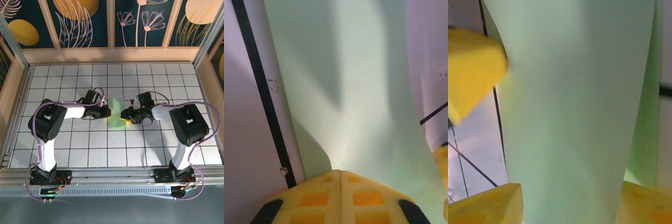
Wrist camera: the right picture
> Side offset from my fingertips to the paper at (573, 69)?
For the fingers to line up with the paper at (573, 69), the hand should shift 0.3 cm to the right.
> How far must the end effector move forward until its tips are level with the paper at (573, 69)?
The paper at (573, 69) lies ahead of the gripper tips, along the gripper axis, by 2.9 cm.
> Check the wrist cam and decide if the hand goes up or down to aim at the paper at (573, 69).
From the wrist cam's viewpoint, getting the tool on the paper at (573, 69) means going up.
